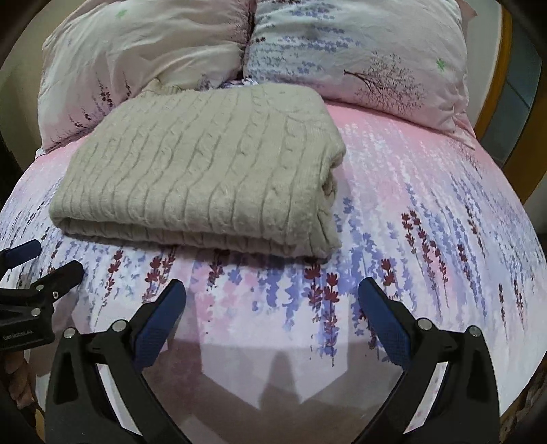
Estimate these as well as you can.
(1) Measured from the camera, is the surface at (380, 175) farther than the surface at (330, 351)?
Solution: Yes
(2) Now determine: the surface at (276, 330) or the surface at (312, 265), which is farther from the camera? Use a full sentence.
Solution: Between the surface at (276, 330) and the surface at (312, 265), the greater distance from the camera belongs to the surface at (312, 265).
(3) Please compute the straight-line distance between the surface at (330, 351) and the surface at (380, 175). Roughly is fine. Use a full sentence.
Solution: distance from the surface at (330, 351) to the surface at (380, 175) is roughly 16cm
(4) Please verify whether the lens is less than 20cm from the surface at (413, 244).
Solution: Yes
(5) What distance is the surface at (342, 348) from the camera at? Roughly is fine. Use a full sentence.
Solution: The surface at (342, 348) appears at a camera distance of 9cm.
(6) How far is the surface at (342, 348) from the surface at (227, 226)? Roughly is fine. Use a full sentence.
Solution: The surface at (227, 226) lies at a distance from the surface at (342, 348) of about 9cm.
